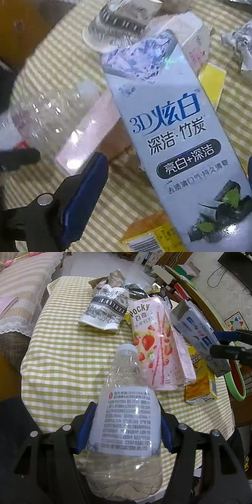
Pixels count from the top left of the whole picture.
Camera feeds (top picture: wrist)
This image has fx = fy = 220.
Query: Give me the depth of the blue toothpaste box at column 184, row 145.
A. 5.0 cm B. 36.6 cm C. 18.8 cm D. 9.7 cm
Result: D
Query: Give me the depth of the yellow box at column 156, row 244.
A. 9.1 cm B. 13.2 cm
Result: B
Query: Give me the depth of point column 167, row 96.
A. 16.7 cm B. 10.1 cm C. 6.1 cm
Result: B
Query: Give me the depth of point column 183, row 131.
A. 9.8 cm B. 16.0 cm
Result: A
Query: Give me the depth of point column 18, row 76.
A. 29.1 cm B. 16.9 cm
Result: A
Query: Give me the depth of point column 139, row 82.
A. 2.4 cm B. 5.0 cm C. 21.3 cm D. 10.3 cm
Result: D
